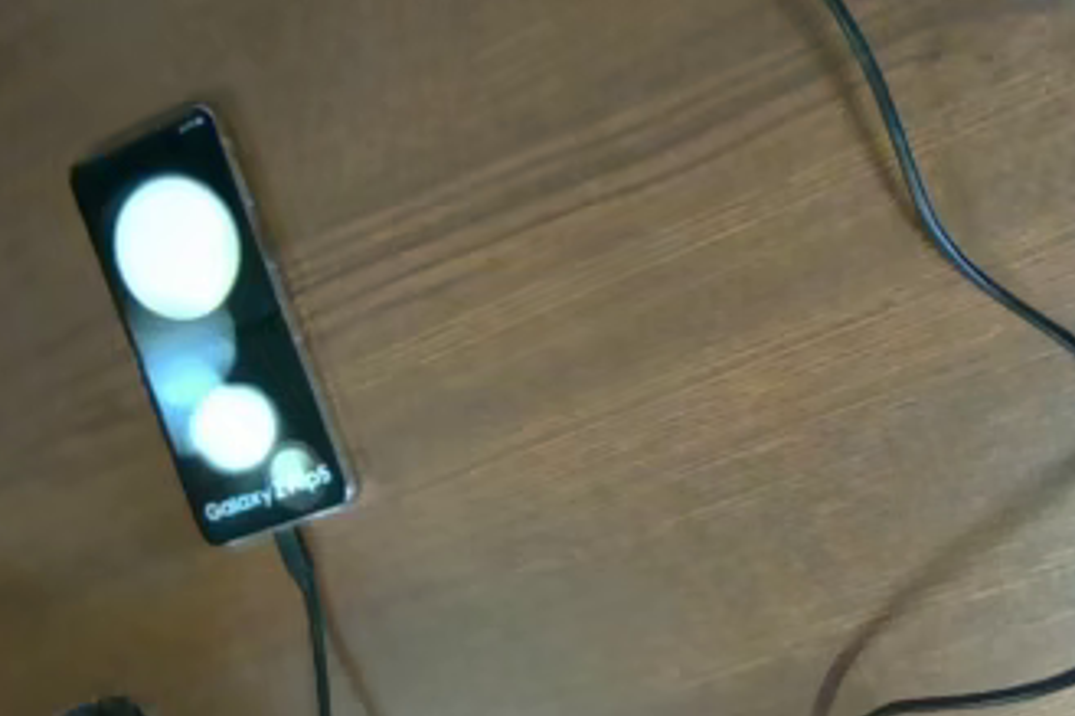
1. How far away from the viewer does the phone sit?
42.1cm.
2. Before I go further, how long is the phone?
16.7cm.
